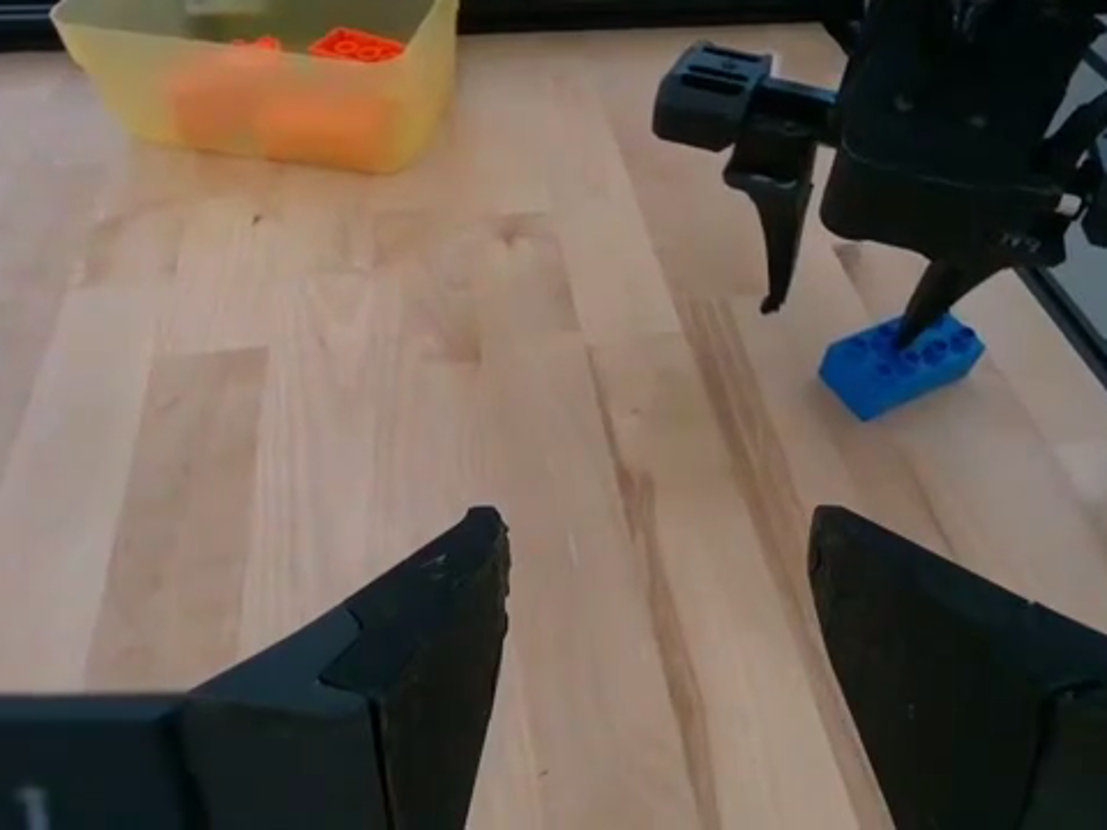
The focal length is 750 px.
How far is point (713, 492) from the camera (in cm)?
29.3
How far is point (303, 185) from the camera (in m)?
0.40
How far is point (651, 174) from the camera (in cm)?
42.1
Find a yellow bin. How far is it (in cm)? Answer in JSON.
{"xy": [201, 93], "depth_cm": 38.1}
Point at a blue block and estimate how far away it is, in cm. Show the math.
Pixel: (877, 376)
Edge pixels: (834, 389), (970, 327)
Size in pixels = sqrt((970 - 834)^2 + (389 - 327)^2) = 149 px
Actual size ≈ 6.7 cm
Depth = focal length * actual size / size in pixels = 750 * 6.7 / 149 = 33.7 cm
